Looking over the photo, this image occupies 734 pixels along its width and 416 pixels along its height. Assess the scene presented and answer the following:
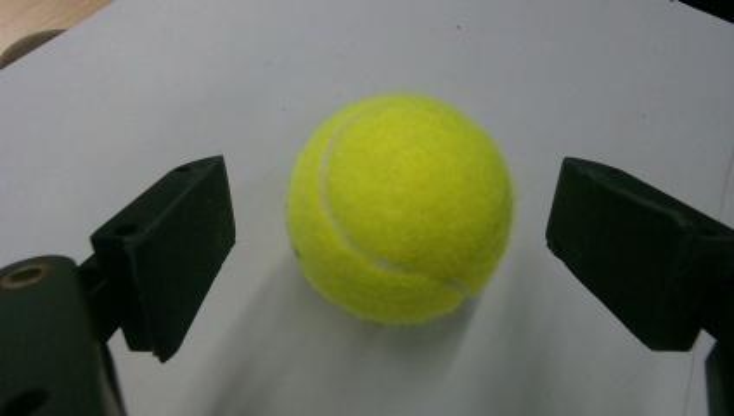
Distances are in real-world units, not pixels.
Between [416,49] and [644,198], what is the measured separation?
0.150 metres

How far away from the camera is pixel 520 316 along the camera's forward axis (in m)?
0.138

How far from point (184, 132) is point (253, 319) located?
0.086 metres

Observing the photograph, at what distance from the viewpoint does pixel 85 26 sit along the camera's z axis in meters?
0.182

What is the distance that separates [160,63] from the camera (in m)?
0.175

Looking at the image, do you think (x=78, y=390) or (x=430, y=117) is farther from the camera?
(x=430, y=117)

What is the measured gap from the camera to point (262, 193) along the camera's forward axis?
150 millimetres

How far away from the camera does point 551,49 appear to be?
206 mm

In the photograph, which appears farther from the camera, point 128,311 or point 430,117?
point 430,117

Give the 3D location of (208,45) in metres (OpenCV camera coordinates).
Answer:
(-0.077, -0.079, 0.183)

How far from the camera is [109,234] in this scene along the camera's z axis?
6.3 centimetres

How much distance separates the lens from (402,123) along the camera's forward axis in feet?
0.300

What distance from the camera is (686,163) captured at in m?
0.178

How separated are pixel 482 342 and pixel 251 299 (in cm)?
8.2

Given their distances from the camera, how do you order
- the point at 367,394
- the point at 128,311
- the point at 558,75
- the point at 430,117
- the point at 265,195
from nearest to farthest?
the point at 128,311, the point at 430,117, the point at 367,394, the point at 265,195, the point at 558,75

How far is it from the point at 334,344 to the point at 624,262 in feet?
0.291

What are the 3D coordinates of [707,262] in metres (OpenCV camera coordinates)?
(0.057, 0.009, 0.062)
